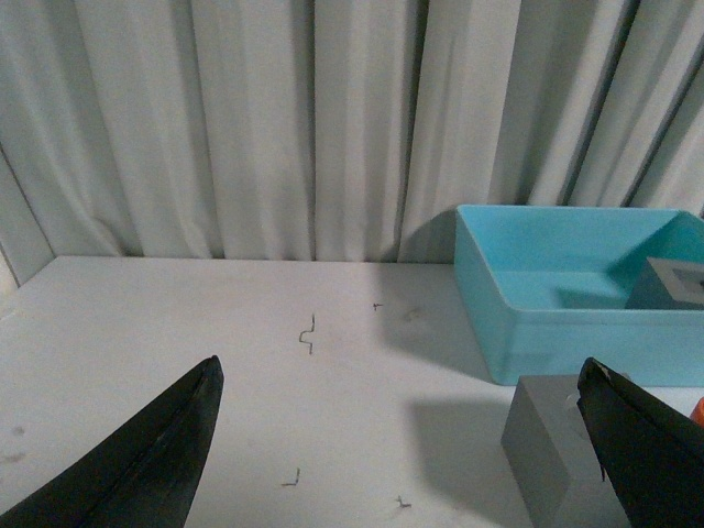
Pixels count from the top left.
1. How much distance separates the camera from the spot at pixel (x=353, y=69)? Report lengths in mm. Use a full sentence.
Along the camera's viewing axis, the spot at pixel (x=353, y=69) is 489 mm out.
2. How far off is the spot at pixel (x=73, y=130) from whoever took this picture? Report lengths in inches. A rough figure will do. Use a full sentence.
From the viewpoint of this photo, the spot at pixel (x=73, y=130) is 22 in away.
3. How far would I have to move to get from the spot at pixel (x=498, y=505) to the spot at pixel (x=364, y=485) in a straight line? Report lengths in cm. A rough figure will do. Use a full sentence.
The Euclidean distance from the spot at pixel (x=498, y=505) to the spot at pixel (x=364, y=485) measures 11 cm.
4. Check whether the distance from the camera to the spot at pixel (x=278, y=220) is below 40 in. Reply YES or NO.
YES.
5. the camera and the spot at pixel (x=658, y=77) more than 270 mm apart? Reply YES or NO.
YES.
